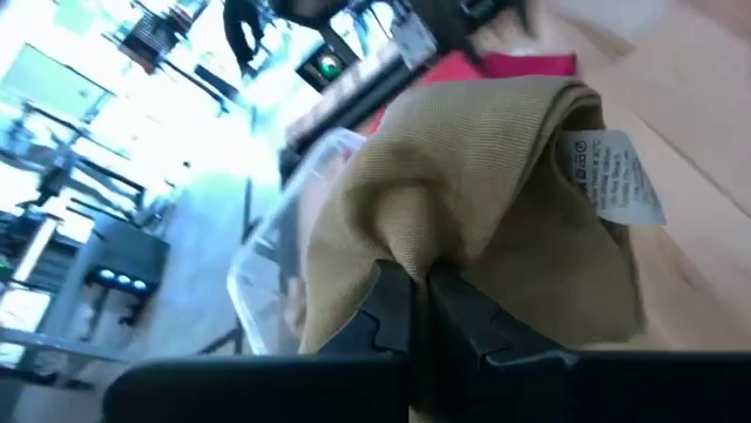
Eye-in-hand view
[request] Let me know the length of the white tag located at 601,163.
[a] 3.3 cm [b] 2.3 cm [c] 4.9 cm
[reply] [a] 3.3 cm
